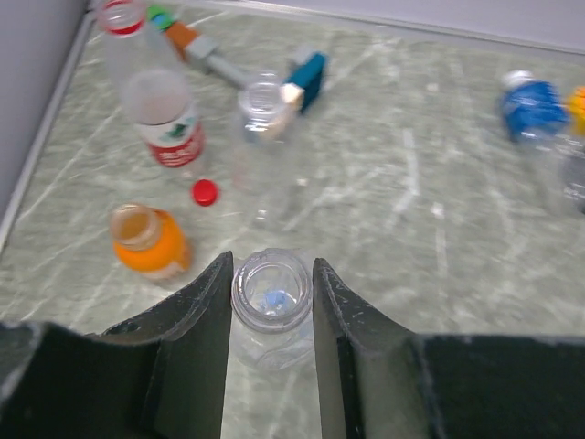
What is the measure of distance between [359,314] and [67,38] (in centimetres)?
62.8

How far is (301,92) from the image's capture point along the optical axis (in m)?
0.430

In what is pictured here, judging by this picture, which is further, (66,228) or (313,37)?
(313,37)

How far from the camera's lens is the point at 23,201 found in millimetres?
417

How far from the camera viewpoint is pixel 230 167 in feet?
1.487

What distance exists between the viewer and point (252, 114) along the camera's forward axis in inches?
10.14

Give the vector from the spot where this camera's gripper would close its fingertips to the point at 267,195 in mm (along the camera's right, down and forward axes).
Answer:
(-24, -50, 294)

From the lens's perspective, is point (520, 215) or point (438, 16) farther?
point (438, 16)

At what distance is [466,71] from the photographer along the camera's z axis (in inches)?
21.20

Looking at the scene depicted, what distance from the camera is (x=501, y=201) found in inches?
18.41

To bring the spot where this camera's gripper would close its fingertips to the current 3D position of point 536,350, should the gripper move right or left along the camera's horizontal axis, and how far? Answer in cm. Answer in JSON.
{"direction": "right", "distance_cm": 2.9}

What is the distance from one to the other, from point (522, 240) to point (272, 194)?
32.2cm

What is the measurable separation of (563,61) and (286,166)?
48.6 centimetres

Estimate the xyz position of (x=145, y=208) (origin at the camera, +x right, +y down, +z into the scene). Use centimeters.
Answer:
(-12.8, -1.1, 31.4)

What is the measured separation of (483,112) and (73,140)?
562mm

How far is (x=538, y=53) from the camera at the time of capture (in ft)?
1.852

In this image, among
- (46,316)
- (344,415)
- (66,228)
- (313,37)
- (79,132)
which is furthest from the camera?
(313,37)

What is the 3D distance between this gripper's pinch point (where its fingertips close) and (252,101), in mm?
152

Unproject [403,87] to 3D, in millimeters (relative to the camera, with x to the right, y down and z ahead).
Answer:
(163, -196, 519)

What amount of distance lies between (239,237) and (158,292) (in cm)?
10.9

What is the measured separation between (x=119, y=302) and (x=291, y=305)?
1.042ft

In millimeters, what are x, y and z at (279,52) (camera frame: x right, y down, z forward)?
(-18, -248, 522)

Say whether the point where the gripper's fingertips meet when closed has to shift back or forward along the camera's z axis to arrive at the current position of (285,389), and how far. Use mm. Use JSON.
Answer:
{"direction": "forward", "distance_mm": 222}

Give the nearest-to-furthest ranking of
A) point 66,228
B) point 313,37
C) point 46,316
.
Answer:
point 46,316 < point 66,228 < point 313,37

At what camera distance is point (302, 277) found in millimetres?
138

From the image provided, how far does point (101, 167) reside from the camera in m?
0.439
